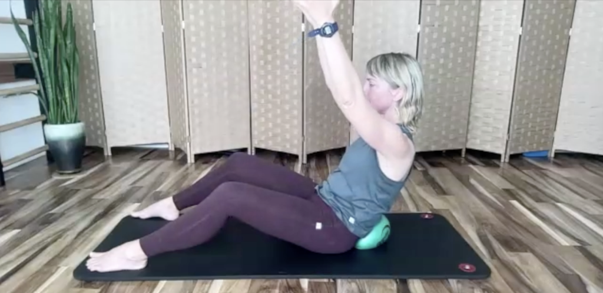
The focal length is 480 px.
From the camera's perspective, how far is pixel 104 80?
365cm

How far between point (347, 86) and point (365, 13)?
225 cm

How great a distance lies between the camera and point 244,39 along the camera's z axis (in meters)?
3.47

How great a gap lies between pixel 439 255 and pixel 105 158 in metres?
2.71

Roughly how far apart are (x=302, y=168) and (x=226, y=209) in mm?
1719

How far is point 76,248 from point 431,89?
2659 mm

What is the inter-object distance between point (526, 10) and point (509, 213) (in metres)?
1.62

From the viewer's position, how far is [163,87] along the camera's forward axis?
373cm

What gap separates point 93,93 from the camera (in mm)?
3672

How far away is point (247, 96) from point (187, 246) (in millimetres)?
1956

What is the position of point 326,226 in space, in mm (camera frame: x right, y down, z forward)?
(96, 308, 1825)

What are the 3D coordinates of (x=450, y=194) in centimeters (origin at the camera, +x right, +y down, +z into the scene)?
(90, 29, 289)

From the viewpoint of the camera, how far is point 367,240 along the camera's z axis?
196 centimetres

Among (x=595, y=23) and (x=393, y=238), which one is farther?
(x=595, y=23)

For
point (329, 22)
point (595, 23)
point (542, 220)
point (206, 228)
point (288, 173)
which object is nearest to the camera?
point (329, 22)

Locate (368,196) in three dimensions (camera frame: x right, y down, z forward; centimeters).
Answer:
(25, 19, 178)

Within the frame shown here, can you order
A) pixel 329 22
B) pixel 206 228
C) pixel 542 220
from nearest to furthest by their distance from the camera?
pixel 329 22 < pixel 206 228 < pixel 542 220

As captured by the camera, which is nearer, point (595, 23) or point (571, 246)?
point (571, 246)

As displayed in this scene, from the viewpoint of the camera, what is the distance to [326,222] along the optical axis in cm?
182

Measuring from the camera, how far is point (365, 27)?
3.55 metres

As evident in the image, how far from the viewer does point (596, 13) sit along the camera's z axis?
3434 millimetres

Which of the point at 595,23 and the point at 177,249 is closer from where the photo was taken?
the point at 177,249

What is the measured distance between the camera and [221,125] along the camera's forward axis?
3574 mm
